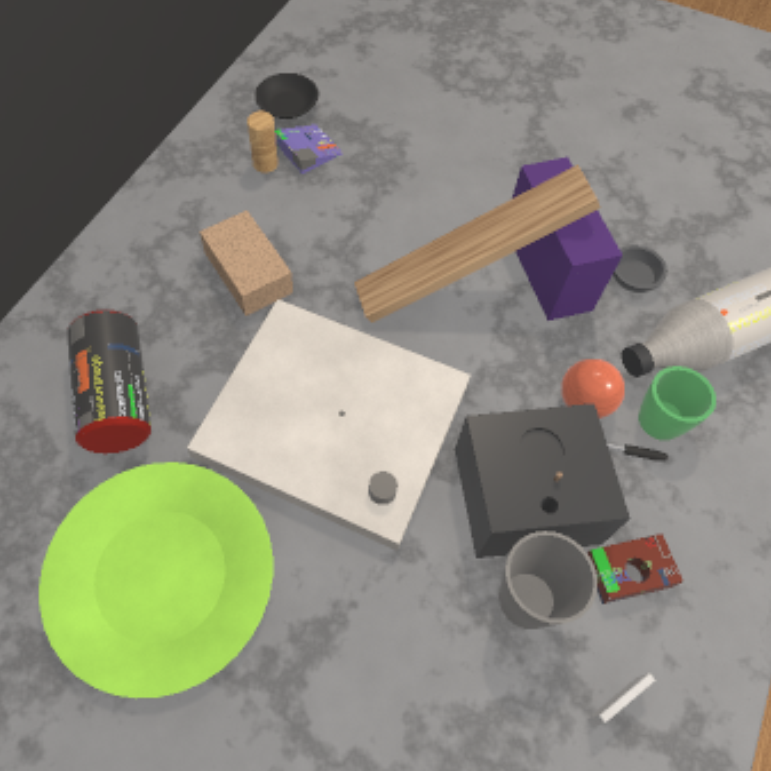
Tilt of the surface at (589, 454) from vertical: 90 degrees
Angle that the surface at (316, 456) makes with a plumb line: 90 degrees
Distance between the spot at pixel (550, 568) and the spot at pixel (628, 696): 10.6 cm
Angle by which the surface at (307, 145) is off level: 19 degrees
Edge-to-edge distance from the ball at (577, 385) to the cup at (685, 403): 1.8 cm
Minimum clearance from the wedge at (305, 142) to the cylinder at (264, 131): 1.2 cm
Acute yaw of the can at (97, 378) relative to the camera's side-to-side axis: 74 degrees
